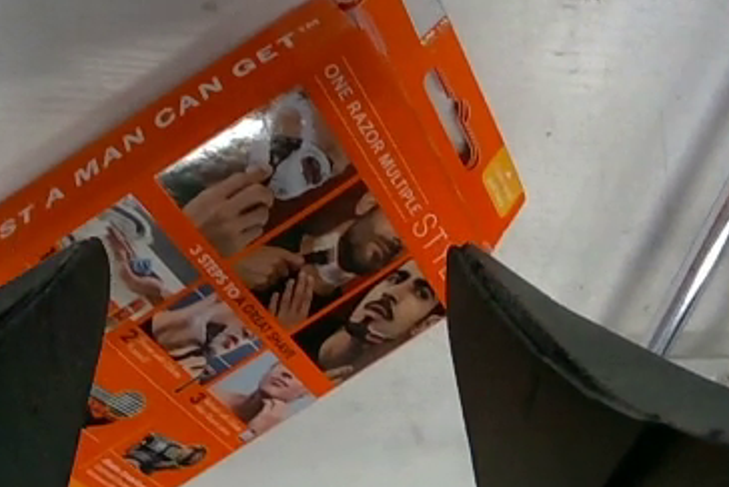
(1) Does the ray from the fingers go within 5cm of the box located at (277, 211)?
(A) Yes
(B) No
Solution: A
